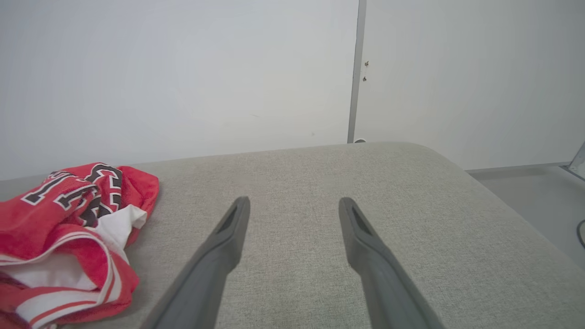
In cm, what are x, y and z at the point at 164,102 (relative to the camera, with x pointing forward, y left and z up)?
(54.5, 31.0, 14.9)

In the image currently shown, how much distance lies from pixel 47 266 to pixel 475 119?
3.308 feet

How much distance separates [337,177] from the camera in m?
0.350

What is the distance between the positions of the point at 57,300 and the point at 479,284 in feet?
1.127

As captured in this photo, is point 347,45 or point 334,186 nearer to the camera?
point 334,186

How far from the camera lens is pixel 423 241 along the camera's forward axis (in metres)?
0.244

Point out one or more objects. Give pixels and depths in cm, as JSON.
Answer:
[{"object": "garment", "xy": [59, 214], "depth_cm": 18.9}]

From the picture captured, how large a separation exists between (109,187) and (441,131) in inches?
34.25

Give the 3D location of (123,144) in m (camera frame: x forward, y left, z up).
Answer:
(0.584, 0.441, 0.051)

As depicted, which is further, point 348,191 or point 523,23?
point 523,23

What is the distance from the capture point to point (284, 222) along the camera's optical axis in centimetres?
27.2

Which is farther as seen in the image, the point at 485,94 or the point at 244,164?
the point at 485,94

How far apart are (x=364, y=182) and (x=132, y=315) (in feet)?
0.994

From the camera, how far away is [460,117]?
726 millimetres

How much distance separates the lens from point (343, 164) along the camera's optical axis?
1.257ft

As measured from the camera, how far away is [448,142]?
77.2cm

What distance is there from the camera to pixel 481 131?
765mm

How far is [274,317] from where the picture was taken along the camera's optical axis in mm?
189
